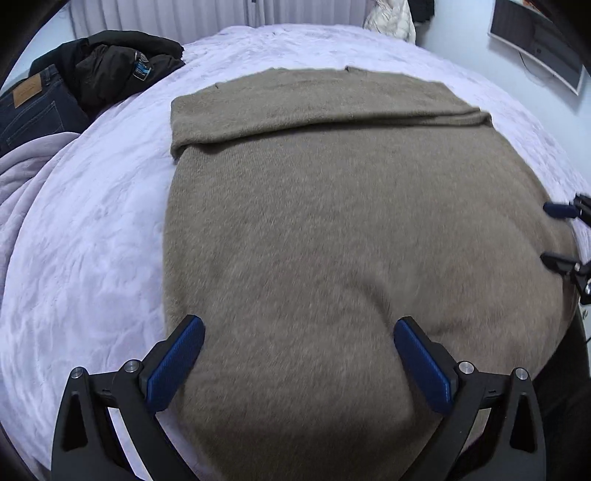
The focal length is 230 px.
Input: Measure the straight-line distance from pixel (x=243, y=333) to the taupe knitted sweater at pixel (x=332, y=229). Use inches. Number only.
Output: 2.8
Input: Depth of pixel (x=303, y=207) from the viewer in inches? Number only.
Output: 5.2
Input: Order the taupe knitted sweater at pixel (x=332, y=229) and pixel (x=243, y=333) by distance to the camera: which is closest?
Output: pixel (x=243, y=333)
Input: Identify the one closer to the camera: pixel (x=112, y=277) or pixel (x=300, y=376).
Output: pixel (x=300, y=376)
